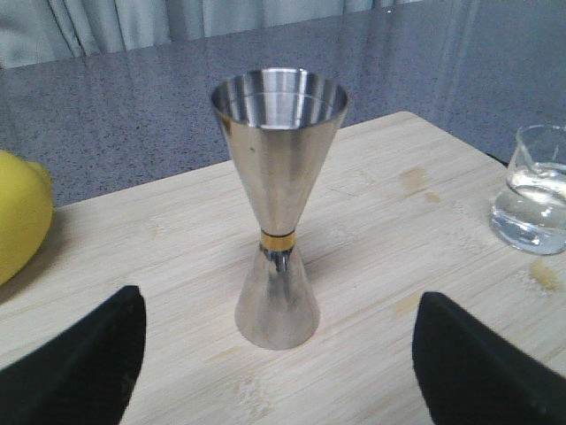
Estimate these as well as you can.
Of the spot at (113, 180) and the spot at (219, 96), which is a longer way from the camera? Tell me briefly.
The spot at (113, 180).
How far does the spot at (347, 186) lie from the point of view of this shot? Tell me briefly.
The spot at (347, 186) sits about 30.4cm away.
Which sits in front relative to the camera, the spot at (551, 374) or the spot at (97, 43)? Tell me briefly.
The spot at (551, 374) sits closer.
